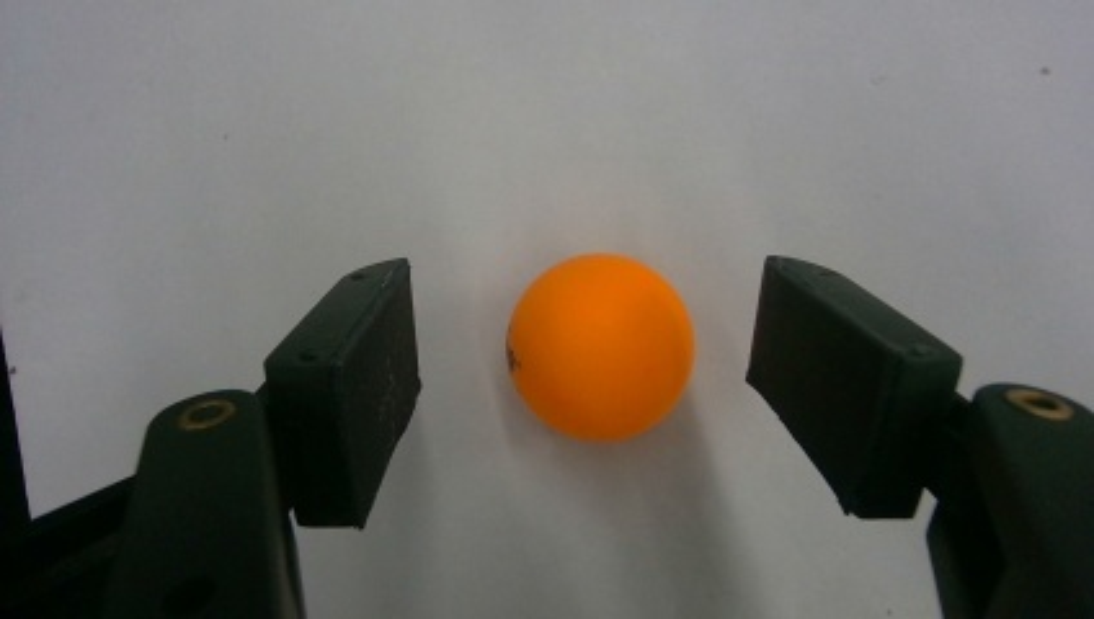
the orange ball at x=602, y=339 width estimate: 38 millimetres
